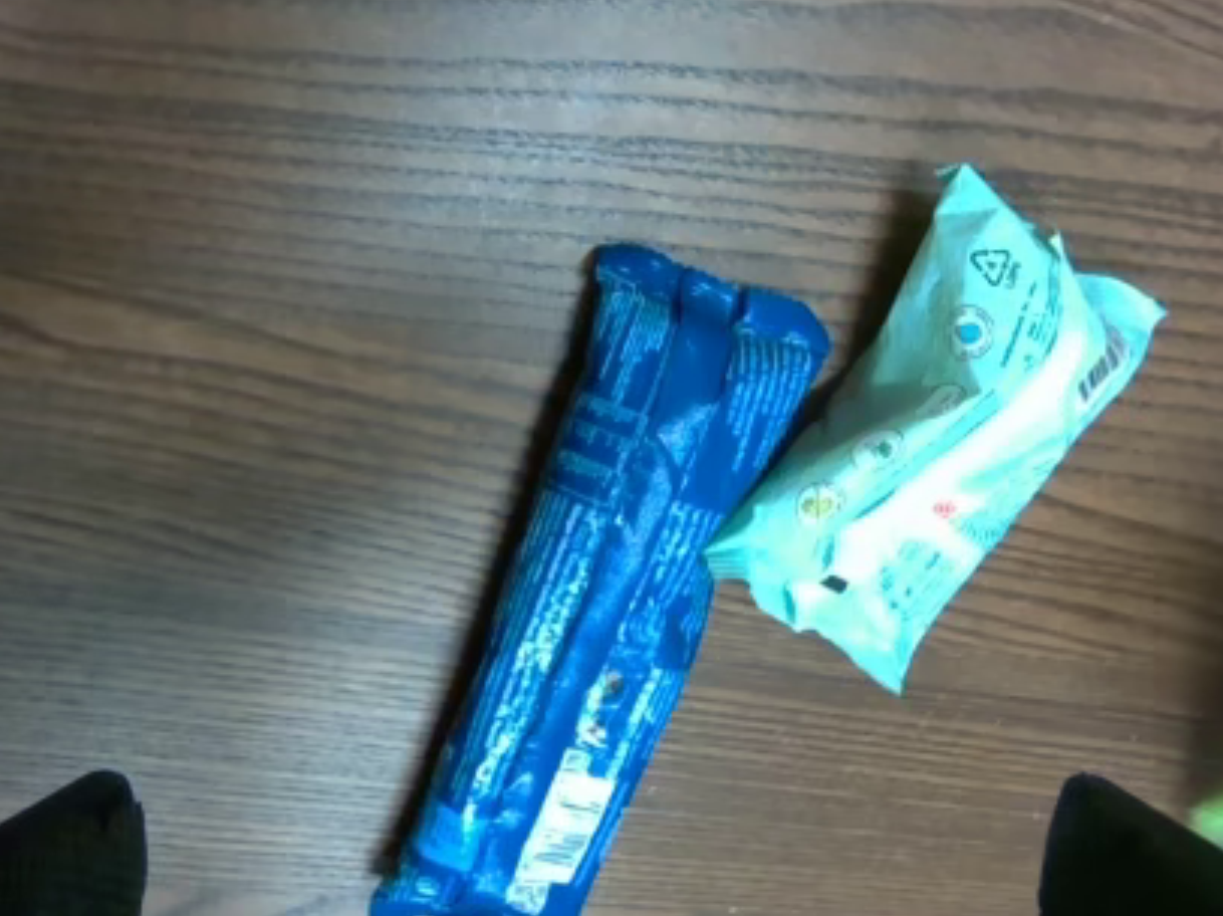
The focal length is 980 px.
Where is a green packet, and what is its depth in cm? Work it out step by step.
Pixel: (992, 372)
Opposite edges: (811, 629), (1060, 245)
Size in the image = sqrt((1060 - 811)**2 + (629 - 245)**2) = 458 px
True size ~ 11.4 cm
Depth = focal length * true size / size in the image = 980 * 11.4 / 458 = 24.4 cm
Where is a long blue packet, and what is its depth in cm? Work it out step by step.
Pixel: (706, 345)
Opposite edges: (504, 586), (695, 652)
Size in the image = sqrt((695 - 504)**2 + (652 - 586)**2) = 202 px
True size ~ 5.3 cm
Depth = focal length * true size / size in the image = 980 * 5.3 / 202 = 25.7 cm
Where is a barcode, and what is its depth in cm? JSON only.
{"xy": [1113, 341], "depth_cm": 24.9}
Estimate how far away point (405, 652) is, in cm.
26.5
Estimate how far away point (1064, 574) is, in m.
0.306
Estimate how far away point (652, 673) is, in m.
0.253
